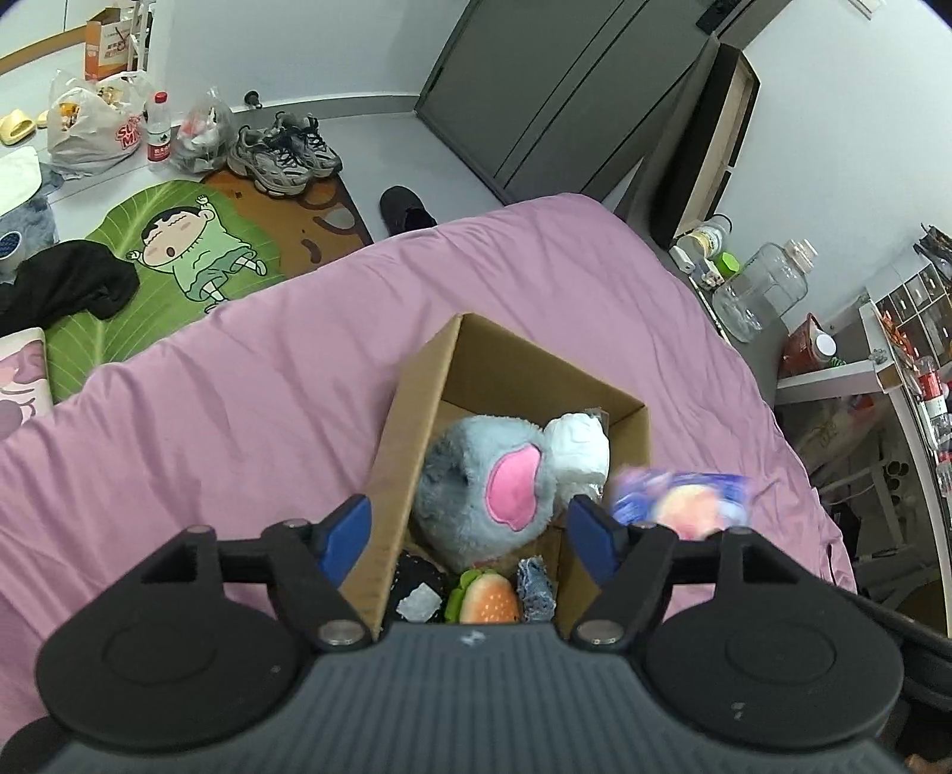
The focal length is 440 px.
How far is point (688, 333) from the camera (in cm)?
54.6
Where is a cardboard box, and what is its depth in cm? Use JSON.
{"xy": [474, 367], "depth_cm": 30.4}
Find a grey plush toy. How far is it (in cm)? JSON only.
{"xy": [487, 482], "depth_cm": 23.6}
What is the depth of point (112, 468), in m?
0.21
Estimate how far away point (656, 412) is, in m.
0.45
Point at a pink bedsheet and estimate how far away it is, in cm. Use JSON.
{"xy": [249, 420], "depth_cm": 26.7}
